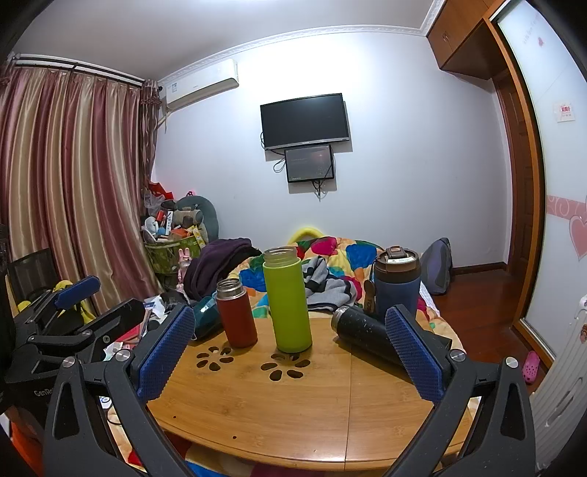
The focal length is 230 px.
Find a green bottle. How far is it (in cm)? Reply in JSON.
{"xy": [282, 267], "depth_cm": 33.4}
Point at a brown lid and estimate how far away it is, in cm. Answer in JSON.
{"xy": [398, 264], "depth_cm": 30.6}
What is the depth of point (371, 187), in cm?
180.9
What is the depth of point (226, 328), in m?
0.391
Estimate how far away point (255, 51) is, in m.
1.660
